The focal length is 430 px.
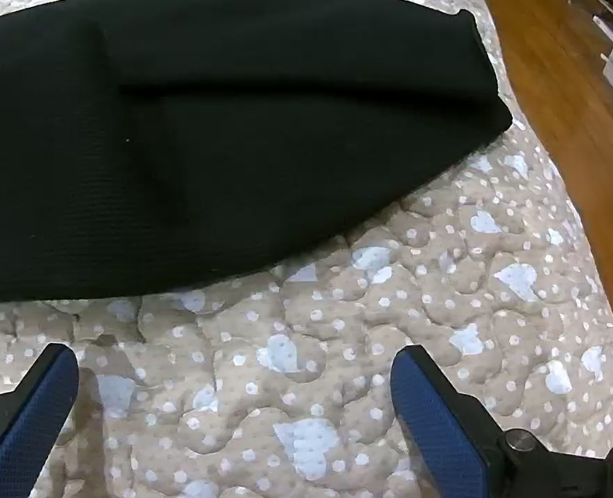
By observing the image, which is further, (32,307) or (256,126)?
(256,126)

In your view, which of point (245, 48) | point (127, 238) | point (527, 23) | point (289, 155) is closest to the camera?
point (127, 238)

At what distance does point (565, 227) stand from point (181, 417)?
6.93 inches

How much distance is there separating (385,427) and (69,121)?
0.146m

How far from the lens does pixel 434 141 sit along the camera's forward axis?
0.558 ft

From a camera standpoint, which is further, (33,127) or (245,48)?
(245,48)

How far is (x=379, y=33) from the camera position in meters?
0.180

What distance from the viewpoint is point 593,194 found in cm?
92.6

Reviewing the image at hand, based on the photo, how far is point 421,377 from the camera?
4.01 inches

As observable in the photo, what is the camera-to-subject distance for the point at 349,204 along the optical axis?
0.487 ft

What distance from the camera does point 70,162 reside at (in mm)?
126

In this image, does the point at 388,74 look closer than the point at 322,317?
No

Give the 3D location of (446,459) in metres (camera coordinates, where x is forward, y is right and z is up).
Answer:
(0.082, 0.032, -0.045)

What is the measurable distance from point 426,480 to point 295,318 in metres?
0.065

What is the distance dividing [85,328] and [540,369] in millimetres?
155

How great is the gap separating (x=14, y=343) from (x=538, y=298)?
0.190m

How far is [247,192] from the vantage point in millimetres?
147

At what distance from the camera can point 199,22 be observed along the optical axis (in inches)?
7.35

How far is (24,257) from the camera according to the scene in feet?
0.379

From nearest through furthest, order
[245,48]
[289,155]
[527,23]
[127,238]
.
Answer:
[127,238]
[289,155]
[245,48]
[527,23]

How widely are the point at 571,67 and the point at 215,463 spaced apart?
1690 millimetres

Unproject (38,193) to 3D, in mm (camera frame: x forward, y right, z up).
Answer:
(123, -89, 18)

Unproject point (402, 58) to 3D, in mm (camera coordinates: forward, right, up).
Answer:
(174, 45, 82)
